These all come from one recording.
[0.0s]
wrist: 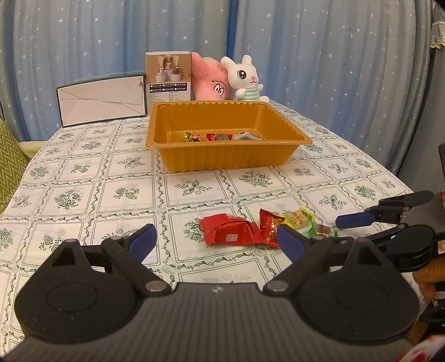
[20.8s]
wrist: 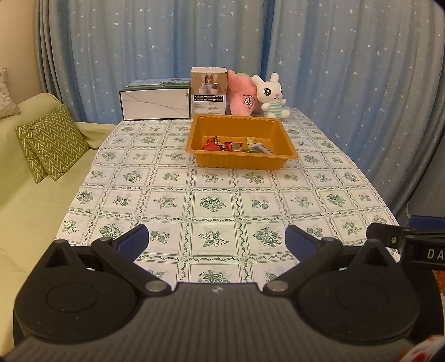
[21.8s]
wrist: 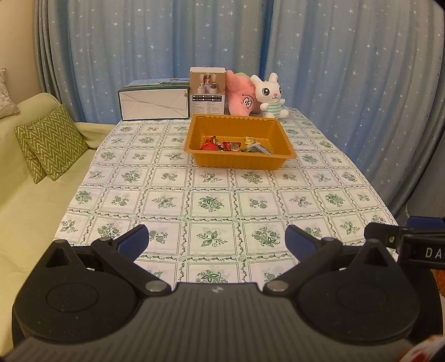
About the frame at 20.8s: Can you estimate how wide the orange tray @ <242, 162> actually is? 27.7 cm.
